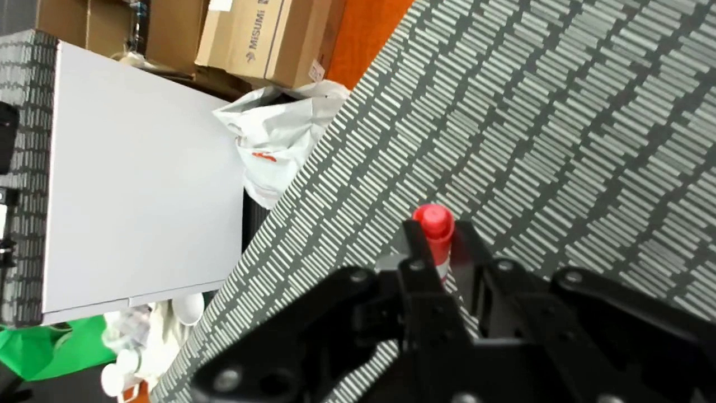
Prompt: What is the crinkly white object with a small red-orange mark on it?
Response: a plastic bag

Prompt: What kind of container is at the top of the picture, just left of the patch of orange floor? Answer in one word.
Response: box

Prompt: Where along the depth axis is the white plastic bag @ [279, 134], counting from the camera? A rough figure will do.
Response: about 85cm

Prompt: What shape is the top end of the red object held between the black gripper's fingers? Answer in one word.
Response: round

